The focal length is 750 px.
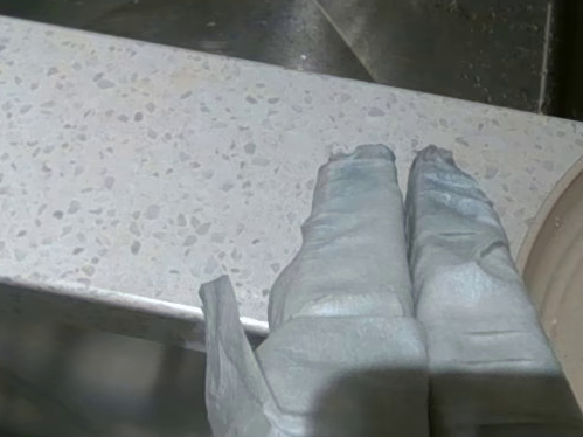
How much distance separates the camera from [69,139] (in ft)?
0.949

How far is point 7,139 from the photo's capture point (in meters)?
0.290

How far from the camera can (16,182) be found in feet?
0.924

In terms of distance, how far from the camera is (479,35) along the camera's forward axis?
0.547 meters

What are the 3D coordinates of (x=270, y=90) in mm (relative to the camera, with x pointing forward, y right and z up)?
(296, -8, 50)

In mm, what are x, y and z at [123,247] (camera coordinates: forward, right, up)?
(269, -59, -10)

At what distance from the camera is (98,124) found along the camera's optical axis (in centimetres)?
29.2

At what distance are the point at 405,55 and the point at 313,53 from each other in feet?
0.219

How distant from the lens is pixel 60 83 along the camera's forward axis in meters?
0.301

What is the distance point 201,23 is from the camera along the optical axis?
560 millimetres

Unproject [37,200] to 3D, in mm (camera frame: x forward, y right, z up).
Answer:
(278, -92, 7)

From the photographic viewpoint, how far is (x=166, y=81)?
300 mm

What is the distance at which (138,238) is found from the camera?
0.270 m
